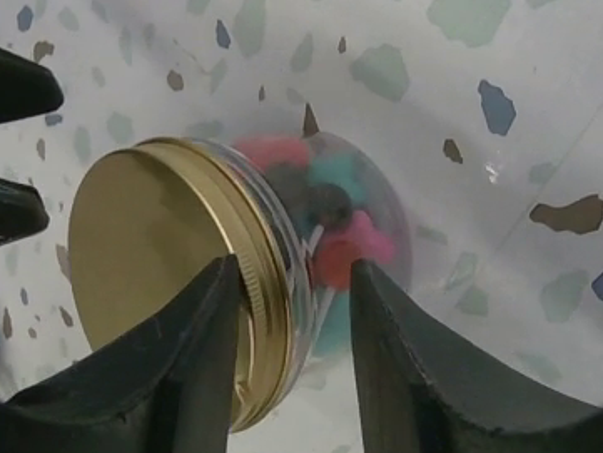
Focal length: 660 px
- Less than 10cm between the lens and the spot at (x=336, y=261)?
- no
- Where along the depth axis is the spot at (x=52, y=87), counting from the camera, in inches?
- 7.4in
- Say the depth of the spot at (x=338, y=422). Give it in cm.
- 23.6cm
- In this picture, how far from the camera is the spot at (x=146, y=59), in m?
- 0.269m
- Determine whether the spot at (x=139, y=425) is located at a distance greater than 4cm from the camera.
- yes
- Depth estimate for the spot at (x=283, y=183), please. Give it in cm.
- 18.0cm
